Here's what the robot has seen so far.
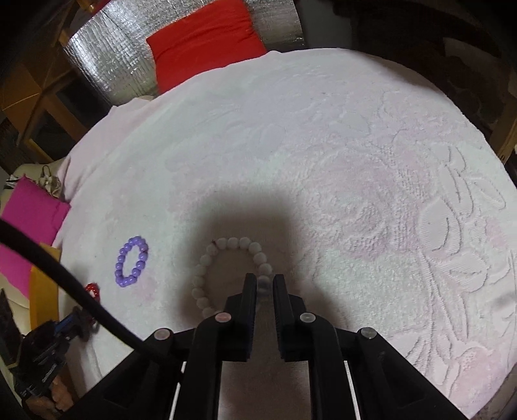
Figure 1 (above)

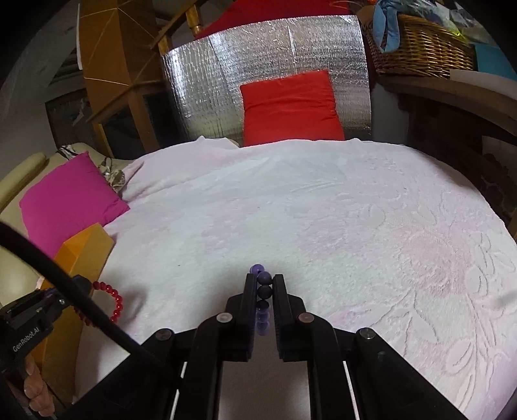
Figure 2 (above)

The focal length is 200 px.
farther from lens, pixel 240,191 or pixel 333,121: Pixel 333,121.
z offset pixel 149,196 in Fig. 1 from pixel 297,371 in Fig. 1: 119 millimeters.
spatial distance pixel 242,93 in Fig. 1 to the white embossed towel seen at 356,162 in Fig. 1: 239 millimeters.
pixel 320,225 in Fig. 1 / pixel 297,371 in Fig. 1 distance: 108 millimeters.
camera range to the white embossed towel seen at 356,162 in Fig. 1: 164 millimeters.
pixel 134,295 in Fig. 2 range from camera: 245 millimeters.
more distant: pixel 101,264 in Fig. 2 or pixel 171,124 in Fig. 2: Pixel 171,124 in Fig. 2.
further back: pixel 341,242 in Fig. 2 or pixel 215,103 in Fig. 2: Pixel 215,103 in Fig. 2.
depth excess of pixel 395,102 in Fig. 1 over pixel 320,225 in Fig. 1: 40 millimeters.
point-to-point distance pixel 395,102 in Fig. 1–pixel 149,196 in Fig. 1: 362 millimeters.
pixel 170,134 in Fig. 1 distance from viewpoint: 288 millimeters.
